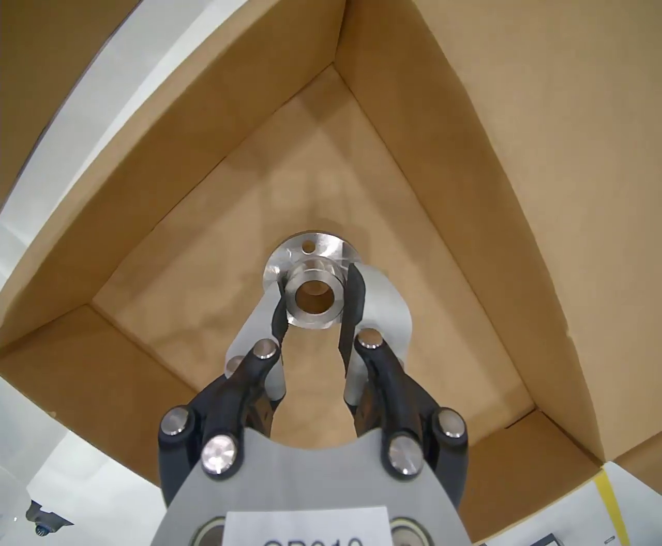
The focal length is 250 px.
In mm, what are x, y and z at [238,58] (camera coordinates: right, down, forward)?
(-27, -67, 77)

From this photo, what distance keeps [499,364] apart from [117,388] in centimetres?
26.9

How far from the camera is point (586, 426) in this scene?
0.141 m

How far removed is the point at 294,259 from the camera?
147 mm

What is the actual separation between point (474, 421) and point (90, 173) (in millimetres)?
289

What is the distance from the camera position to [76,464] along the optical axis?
8.41 inches

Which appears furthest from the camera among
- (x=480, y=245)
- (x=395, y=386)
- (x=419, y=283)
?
(x=419, y=283)

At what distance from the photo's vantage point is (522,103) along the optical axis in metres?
0.078

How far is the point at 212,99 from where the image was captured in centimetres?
8.6

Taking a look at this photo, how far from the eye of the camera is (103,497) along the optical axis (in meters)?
0.224

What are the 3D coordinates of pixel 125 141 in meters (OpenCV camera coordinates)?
(-0.062, -0.040, 0.076)

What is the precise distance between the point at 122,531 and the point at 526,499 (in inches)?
14.98

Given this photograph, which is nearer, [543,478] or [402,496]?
[402,496]

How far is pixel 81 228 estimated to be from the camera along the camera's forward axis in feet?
0.294

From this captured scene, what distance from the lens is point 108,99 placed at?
0.132m

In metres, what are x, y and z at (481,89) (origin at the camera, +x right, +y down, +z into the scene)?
(0.052, -0.059, 0.077)

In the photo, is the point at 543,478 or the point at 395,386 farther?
the point at 543,478

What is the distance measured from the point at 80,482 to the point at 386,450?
1.115 feet

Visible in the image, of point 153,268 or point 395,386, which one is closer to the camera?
point 395,386

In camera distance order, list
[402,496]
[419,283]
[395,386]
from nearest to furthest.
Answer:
[402,496] < [395,386] < [419,283]

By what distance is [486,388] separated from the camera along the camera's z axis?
0.195 meters

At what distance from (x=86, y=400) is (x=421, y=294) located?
0.209 m

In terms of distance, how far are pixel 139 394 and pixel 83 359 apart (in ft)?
0.131
